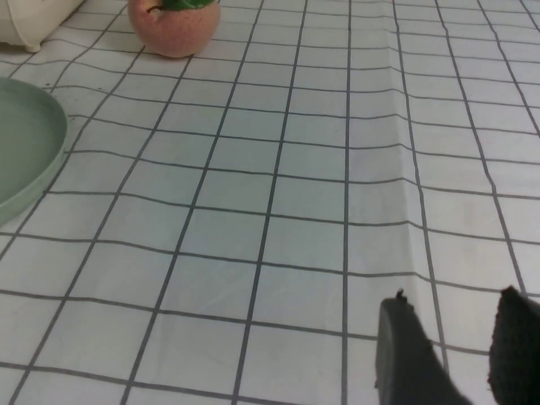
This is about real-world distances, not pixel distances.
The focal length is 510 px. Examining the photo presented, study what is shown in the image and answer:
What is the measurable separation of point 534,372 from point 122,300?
20.4 cm

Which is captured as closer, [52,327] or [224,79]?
[52,327]

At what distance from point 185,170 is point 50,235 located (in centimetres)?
9.5

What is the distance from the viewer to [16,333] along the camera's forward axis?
241mm

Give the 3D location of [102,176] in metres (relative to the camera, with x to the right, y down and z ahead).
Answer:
(-0.109, -0.017, 0.331)

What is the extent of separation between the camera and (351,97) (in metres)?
0.415

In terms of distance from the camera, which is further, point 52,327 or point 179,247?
point 179,247

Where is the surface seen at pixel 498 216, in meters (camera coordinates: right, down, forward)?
(0.137, 0.008, 0.312)

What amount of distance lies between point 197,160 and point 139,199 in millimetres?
53

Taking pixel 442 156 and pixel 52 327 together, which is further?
pixel 442 156

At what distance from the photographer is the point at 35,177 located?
0.326 m

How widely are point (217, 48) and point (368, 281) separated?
29.5cm

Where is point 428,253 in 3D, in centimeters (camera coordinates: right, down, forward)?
(8.8, 2.9, 28.8)

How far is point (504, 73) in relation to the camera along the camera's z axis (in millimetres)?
450

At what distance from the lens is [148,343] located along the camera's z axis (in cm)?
23.9

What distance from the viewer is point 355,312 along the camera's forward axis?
25.5cm

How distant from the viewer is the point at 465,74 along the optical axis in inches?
17.61

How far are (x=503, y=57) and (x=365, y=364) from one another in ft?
1.170

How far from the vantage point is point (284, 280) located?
27.0 centimetres

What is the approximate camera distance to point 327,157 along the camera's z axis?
353 mm

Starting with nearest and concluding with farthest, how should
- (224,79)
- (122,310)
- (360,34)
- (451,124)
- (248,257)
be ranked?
1. (122,310)
2. (248,257)
3. (451,124)
4. (224,79)
5. (360,34)

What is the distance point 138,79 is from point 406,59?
237 millimetres

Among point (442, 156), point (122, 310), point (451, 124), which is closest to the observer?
point (122, 310)
